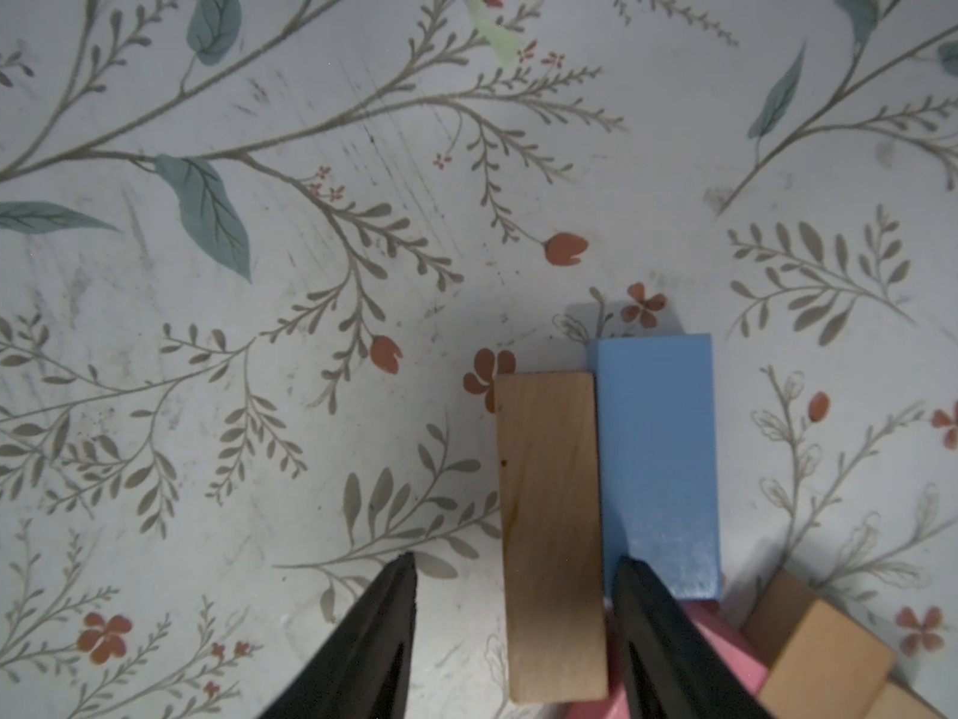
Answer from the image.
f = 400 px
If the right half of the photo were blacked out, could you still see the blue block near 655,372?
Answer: no
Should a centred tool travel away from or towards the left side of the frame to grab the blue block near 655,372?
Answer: away from
